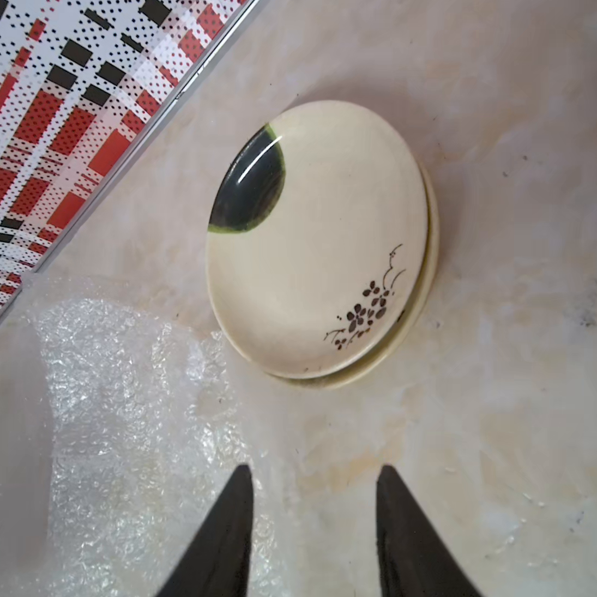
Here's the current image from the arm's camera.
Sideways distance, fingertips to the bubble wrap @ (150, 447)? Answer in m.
0.133 m left
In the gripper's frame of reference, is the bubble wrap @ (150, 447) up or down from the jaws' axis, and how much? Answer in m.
0.164 m down
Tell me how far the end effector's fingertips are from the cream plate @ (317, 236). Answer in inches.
Approx. 6.3 in
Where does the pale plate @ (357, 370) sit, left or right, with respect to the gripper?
Right
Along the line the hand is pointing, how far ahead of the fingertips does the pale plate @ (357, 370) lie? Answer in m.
Approx. 0.097 m
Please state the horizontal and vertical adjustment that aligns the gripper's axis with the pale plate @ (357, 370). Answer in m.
0.026 m right, 0.042 m down
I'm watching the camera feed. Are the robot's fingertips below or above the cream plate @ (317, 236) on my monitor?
Below
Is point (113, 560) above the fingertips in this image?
No
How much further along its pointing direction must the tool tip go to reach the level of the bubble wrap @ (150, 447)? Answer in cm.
Approx. 15.2 cm
